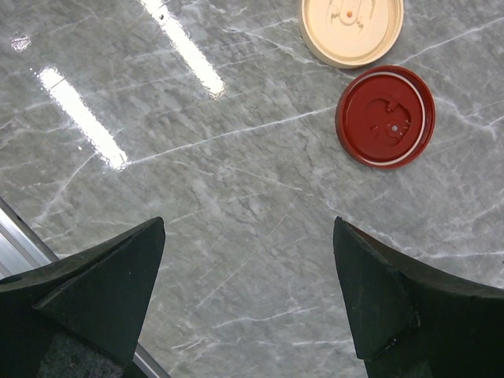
Say how far the tool tip is from the red lid at pixel <386, 112>.
Answer: Approximately 29.0cm
What distance along the pointing axis separates the jaws from the cream disc lid at pixel <349, 33>?
Answer: Approximately 28.0cm
Determine whether the cream disc lid at pixel <349, 33> is positioned to the right of the gripper in the frame. Yes or no?
Answer: Yes
